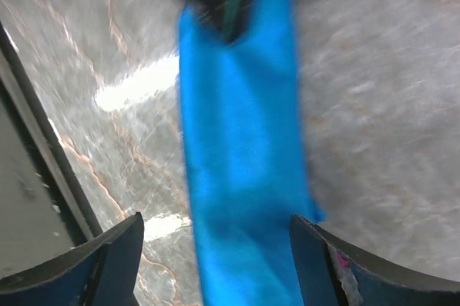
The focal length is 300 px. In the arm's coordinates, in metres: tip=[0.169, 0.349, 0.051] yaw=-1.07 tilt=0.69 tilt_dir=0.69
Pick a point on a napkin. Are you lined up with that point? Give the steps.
Napkin: at (245, 226)
Going straight down, the gripper lands at: (220, 212)
Offset right in the image: about 0.014 m
Offset up in the image: about -0.008 m
Image right, in the arm's axes = (cos(yaw), sin(yaw)) = (cos(-1.07), sin(-1.07)) = (0.480, -0.877)
Image up, in the arm's axes = (-sin(yaw), cos(yaw)) = (0.877, 0.480)
Move = offset right * image right + offset up * image up = 0.014 * (0.480, -0.877) + (-0.008) * (0.877, 0.480) = (0.000, -0.016) m
Goal = tip + move = (0.169, 0.349) + (0.000, -0.016) = (0.169, 0.333) m
Distance to move = sqrt(0.000^2 + (-0.016)^2) = 0.016 m
Lined up (within 0.02 m)? 0.016 < 0.02, so yes
